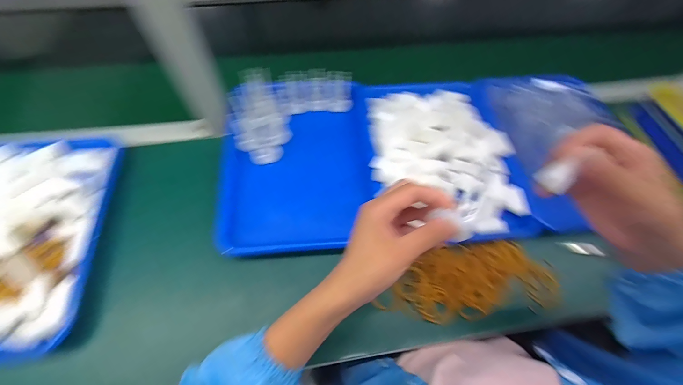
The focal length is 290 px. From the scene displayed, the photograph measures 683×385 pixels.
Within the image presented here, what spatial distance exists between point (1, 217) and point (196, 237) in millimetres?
272

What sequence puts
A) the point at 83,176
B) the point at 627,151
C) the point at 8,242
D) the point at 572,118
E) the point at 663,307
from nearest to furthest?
the point at 627,151, the point at 663,307, the point at 8,242, the point at 83,176, the point at 572,118

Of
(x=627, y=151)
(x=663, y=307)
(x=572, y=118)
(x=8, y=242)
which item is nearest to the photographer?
(x=627, y=151)

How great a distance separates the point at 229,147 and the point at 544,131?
58.4 centimetres

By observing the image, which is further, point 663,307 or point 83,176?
point 83,176

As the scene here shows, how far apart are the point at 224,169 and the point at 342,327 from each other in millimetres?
310

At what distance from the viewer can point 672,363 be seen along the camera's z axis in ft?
0.96

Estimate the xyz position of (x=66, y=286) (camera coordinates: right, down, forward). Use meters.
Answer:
(-0.377, 0.129, 0.398)

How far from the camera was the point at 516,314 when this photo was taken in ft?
1.37

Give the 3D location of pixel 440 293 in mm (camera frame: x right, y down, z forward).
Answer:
(144, 147, 423)

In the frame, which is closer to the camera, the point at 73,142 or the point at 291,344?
the point at 291,344

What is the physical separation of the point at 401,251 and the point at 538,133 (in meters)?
0.48

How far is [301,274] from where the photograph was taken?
43.5 cm

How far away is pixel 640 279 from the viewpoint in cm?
27.9

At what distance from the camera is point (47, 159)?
1.576 ft

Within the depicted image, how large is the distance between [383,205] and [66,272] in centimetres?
45.7

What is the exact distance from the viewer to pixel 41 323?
37.5cm

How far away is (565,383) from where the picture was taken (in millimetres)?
265

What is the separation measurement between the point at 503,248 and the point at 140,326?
0.55 meters

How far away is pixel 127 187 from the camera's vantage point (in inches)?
18.39

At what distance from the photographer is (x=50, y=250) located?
1.357 feet

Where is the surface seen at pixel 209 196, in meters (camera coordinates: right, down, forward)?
(-0.228, 0.008, 0.504)

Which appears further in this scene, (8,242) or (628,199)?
(8,242)
